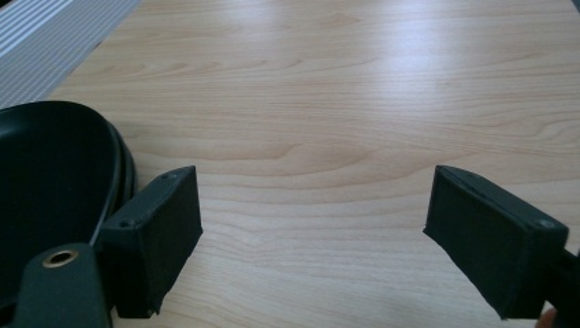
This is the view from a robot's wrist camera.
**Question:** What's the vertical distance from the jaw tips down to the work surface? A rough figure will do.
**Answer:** ~6 cm

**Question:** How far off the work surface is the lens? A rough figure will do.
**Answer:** ~15 cm

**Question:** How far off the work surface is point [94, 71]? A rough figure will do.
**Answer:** ~0 cm

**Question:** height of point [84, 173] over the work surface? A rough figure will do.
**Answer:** ~2 cm

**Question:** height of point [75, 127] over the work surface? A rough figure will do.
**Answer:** ~4 cm

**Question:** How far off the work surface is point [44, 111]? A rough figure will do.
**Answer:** ~4 cm

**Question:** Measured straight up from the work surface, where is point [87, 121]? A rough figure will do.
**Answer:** ~4 cm

